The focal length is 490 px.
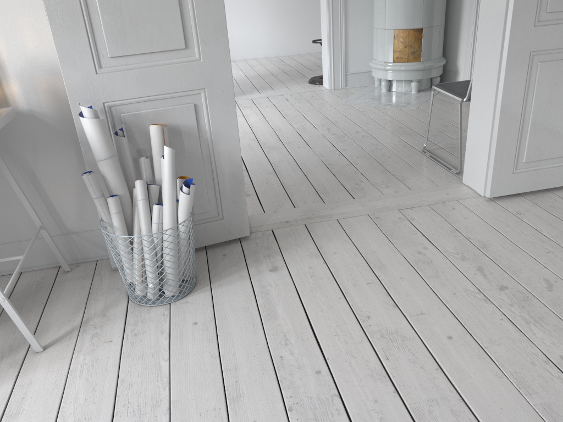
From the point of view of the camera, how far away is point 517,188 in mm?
2638

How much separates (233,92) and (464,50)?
3.52 metres

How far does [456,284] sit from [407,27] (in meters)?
3.43

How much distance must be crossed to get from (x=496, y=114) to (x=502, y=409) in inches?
60.7

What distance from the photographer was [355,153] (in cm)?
347

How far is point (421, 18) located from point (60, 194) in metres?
3.80

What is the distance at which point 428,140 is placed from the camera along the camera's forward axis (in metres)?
3.63

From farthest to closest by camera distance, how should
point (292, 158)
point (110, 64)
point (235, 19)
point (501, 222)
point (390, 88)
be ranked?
point (235, 19) → point (390, 88) → point (292, 158) → point (501, 222) → point (110, 64)

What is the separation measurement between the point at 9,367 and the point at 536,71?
8.58 feet

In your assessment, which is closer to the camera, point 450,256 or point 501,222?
point 450,256

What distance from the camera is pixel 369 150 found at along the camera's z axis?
11.5ft

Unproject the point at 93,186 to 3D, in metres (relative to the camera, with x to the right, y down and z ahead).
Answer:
(-0.73, -0.09, 1.90)

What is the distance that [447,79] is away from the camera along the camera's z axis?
17.1 ft

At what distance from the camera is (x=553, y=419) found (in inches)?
54.2

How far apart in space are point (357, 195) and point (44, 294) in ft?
5.57

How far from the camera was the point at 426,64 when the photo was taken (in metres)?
4.82

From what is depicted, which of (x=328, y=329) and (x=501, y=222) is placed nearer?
(x=328, y=329)

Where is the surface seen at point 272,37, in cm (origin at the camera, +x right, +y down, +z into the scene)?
(-13, -273, 772)

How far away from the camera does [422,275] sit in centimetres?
206

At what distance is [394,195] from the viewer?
9.17 feet

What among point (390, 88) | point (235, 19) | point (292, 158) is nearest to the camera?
point (292, 158)

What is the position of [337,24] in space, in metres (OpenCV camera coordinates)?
(0.59, -1.94, 5.11)

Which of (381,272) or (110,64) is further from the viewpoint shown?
(381,272)
